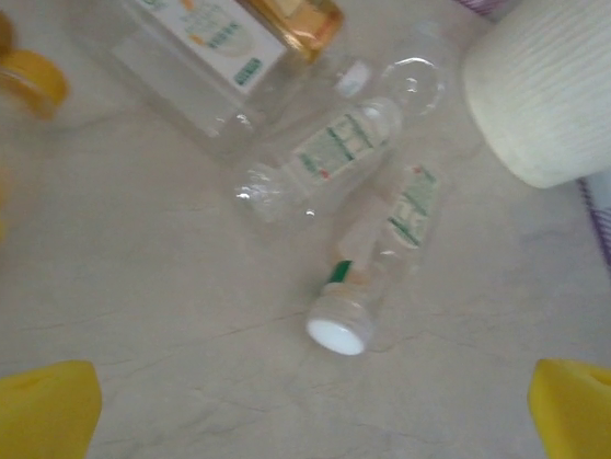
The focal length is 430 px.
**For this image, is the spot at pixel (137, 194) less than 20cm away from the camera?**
Nope

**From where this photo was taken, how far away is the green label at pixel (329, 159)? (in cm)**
About 26.8cm

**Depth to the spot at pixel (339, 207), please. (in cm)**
About 34.5cm

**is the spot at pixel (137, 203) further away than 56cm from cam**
Nope

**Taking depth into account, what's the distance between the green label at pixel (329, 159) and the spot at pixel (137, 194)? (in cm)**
About 11.8cm

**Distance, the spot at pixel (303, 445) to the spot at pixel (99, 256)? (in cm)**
About 16.4cm

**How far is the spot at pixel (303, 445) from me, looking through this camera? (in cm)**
About 26.4cm

